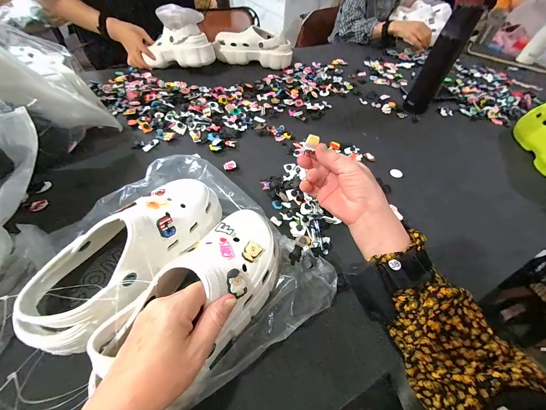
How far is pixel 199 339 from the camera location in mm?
188

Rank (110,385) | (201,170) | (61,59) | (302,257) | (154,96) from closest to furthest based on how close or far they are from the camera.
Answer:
(110,385) → (302,257) → (201,170) → (61,59) → (154,96)

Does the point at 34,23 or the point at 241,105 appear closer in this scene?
the point at 241,105

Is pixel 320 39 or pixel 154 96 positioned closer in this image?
pixel 154 96

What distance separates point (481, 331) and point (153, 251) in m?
0.380

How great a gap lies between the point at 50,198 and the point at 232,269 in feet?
1.303

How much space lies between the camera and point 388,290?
279 mm

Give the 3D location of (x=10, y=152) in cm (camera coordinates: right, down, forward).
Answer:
(-38.6, -7.7, 33.8)

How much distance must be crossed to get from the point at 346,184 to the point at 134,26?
34.08 inches

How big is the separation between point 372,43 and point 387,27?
0.073m

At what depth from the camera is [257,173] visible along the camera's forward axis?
0.483 m

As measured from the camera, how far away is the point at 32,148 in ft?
1.087

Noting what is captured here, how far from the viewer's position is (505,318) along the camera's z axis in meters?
0.815

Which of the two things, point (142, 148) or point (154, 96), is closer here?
point (142, 148)

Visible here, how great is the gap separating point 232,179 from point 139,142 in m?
0.234

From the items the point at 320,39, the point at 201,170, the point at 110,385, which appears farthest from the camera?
the point at 320,39

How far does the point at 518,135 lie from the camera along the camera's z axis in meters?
0.610

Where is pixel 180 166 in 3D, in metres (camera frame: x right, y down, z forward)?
(-0.154, -0.063, 0.380)

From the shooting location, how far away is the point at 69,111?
17.24 inches

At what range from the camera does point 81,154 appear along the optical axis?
475mm

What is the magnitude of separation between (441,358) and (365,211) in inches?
7.10

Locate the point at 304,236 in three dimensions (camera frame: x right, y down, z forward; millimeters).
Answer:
(51, 52, 371)

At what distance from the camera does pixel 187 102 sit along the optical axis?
0.613 meters
